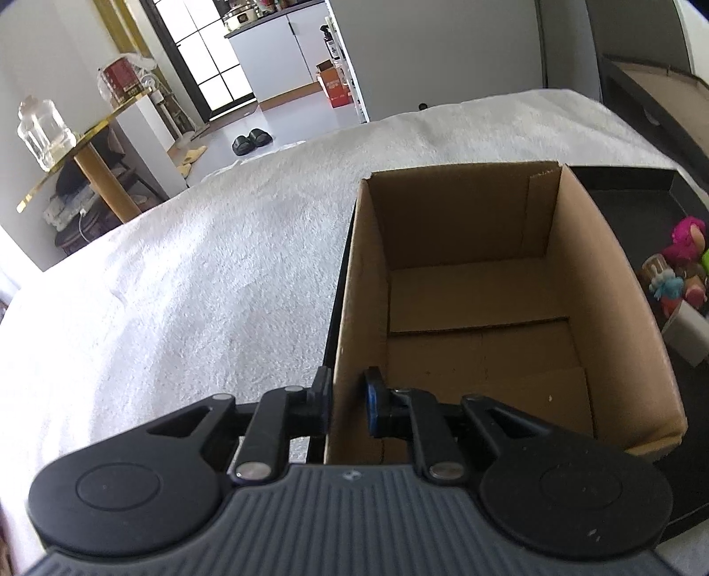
- Between the cardboard box @ (594,284) and point (409,274), how far is it? A rough figure will do. Say it as you would aloud.
- One hundred thirty-eight millimetres
- Between point (155,353) and point (471,358), how far is it? A rough figure will do. Say it as you would aloud.
- Three hundred nine millimetres
- Between point (247,169) and point (216,261), how far is it? A rough figure will do. Say it as you would aloud.
- Two hundred twenty-six millimetres
- Between point (219,40) and point (518,75), how far is it? A rough figure will do. Say it as you would aloud.
- Two thousand three hundred nine millimetres
- Point (409,274) — depth? A rough figure will do. Say it as you would aloud.
- Two hundred fifty-two millimetres
